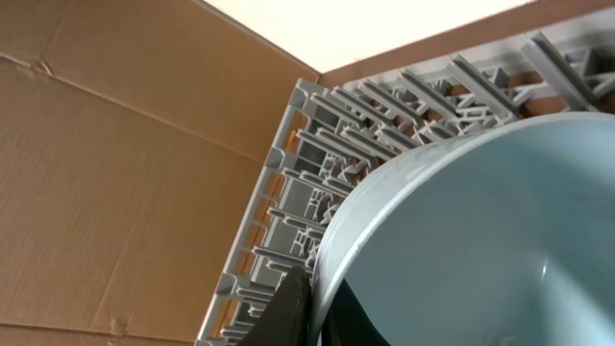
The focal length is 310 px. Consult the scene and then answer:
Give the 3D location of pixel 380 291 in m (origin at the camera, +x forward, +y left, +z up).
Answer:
(0.133, -0.030, -0.051)

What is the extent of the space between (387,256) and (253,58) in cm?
55.1

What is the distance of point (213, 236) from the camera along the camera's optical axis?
60.9 centimetres

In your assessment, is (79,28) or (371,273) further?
(79,28)

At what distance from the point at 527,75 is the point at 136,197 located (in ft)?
1.895

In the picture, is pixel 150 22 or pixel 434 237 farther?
pixel 150 22

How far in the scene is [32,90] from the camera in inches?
18.39

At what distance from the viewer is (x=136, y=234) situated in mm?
551

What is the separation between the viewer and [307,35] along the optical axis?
20.91 inches

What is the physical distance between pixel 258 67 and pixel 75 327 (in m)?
0.563

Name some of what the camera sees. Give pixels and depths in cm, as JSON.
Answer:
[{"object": "bowl", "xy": [480, 231], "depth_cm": 13.7}, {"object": "cardboard wall", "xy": [114, 173], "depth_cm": 52.6}]

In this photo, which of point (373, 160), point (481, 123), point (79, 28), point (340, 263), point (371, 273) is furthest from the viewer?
point (79, 28)

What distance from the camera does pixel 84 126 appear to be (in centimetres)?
50.0

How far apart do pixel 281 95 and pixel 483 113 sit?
0.431m

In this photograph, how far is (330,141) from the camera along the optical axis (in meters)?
0.370

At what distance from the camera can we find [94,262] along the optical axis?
52.8 cm

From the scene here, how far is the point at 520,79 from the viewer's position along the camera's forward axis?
267mm

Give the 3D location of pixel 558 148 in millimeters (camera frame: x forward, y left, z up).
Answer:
(103, -83, 8)
